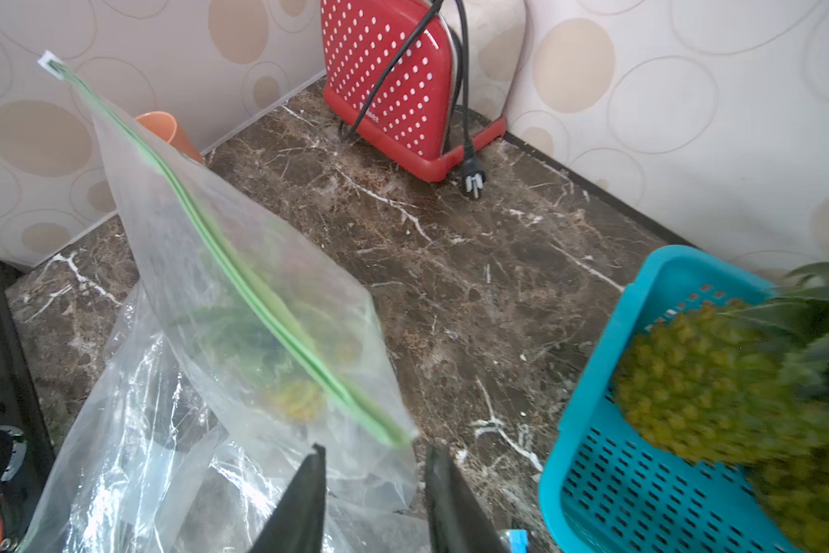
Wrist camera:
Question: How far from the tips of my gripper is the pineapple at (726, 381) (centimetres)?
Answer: 26.9 centimetres

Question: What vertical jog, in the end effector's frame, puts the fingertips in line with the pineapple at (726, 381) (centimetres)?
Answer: down by 6.4 centimetres

